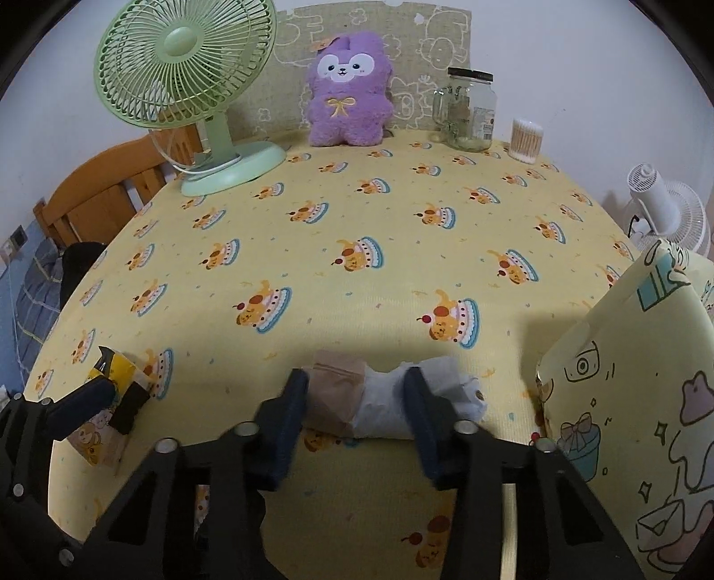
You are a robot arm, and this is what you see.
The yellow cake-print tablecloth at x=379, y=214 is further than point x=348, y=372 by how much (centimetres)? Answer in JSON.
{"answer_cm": 11.7}
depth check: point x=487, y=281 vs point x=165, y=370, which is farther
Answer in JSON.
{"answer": "point x=487, y=281"}
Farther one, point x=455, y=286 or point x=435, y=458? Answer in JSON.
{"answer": "point x=455, y=286"}
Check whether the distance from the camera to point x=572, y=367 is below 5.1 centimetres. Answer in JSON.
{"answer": false}
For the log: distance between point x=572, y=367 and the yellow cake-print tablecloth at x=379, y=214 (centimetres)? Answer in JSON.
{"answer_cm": 19.4}
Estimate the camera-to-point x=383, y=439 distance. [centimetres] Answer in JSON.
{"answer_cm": 11.4}
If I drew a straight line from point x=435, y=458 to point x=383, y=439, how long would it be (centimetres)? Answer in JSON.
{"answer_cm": 5.0}
